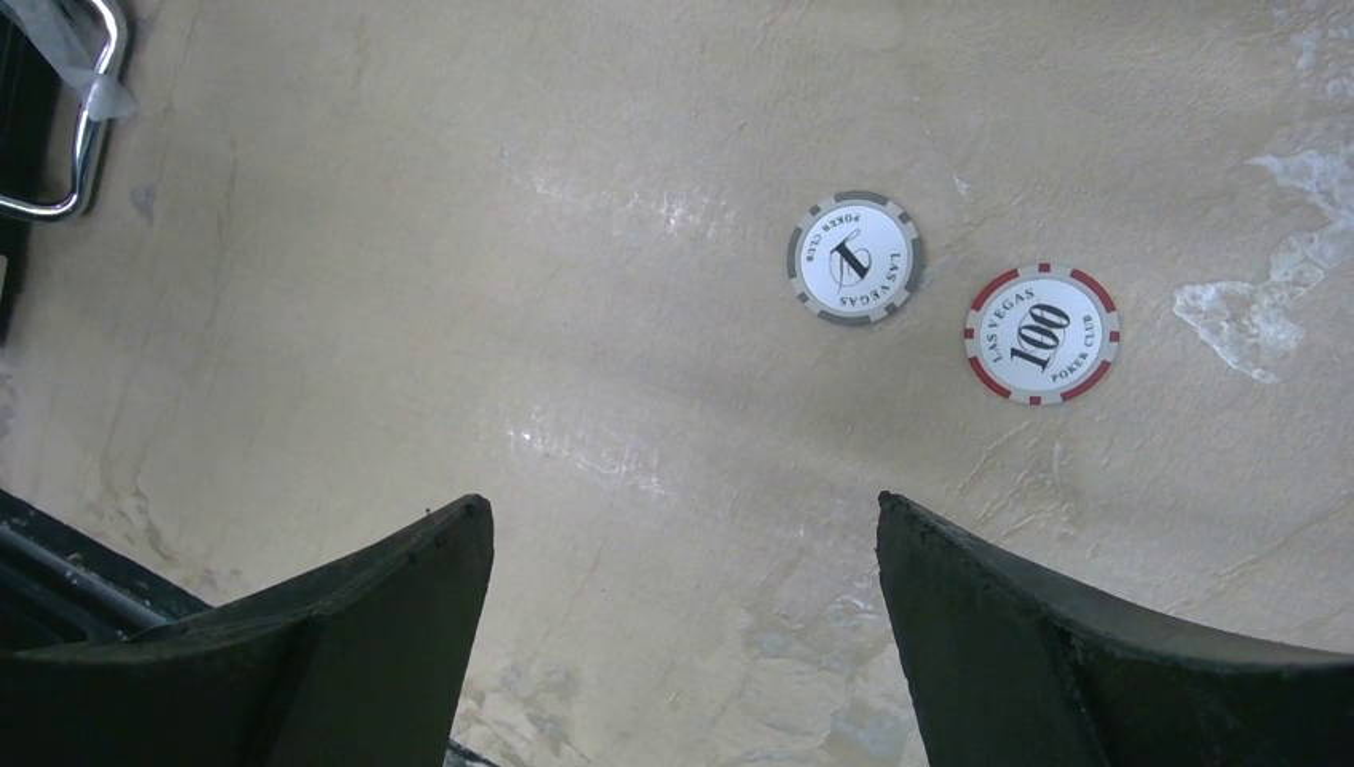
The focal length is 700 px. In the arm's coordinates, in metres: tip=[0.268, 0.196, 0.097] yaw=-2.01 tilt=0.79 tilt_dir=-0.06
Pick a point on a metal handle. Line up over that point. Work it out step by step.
Metal handle: pixel (91, 131)
Going straight down, the gripper lands at: (774, 450)
Gap right in the image: about -0.302 m
Gap up in the image: about 0.125 m
Image right, in the arm's axes = (cos(yaw), sin(yaw)) = (cos(-2.01), sin(-2.01)) = (-0.425, -0.905)
Image up, in the arm's axes = (-sin(yaw), cos(yaw)) = (0.905, -0.425)
Move = gap right * image right + gap up * image up = -0.302 * (-0.425, -0.905) + 0.125 * (0.905, -0.425) = (0.241, 0.220) m
New position = tip + move = (0.268, 0.196) + (0.241, 0.220) = (0.509, 0.416) m
Length of the move = sqrt(0.241^2 + 0.220^2) = 0.326 m
Already lined up (within 0.02 m)? 0.326 >= 0.02, so no
